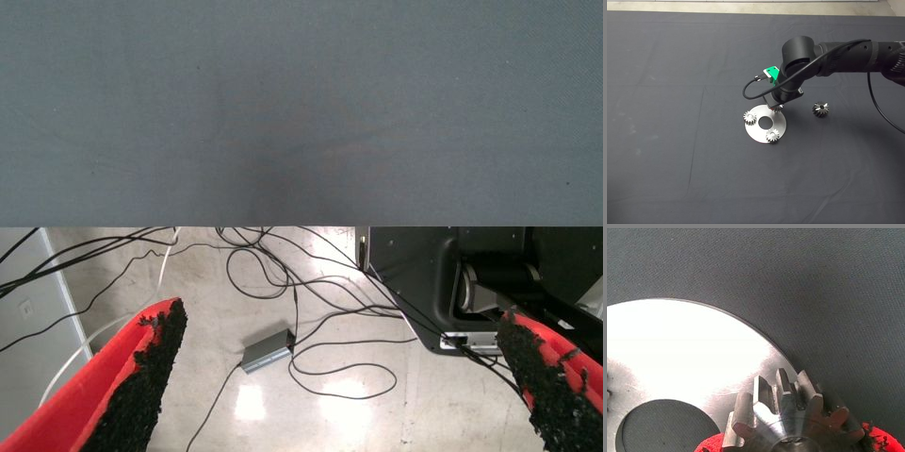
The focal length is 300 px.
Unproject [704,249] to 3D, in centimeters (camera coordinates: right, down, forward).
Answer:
(-2.1, -3.7, 12.5)

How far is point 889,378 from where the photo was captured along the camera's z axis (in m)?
0.138

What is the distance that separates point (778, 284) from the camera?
128 mm

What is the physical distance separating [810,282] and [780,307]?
0.017 metres

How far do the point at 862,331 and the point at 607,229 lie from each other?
0.114m

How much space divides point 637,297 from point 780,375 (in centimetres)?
7.2

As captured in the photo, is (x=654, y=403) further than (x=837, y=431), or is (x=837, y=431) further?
(x=654, y=403)

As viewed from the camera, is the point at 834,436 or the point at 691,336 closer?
the point at 834,436

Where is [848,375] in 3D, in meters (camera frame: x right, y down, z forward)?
(0.043, 0.017, 0.138)

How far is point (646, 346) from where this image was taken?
0.413 ft

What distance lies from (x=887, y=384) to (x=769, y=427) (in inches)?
3.29

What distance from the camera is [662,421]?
0.464 feet

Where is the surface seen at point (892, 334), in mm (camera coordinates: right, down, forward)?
(62, -3, 134)

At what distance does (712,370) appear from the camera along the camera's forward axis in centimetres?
12.9

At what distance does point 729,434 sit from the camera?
0.282 feet

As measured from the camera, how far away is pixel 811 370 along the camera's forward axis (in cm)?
13.7

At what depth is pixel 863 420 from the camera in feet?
0.466

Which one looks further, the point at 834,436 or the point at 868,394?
the point at 868,394

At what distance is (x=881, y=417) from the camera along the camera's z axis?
14.3 centimetres

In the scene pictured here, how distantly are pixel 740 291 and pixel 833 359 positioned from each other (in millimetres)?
51

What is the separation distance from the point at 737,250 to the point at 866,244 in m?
0.054
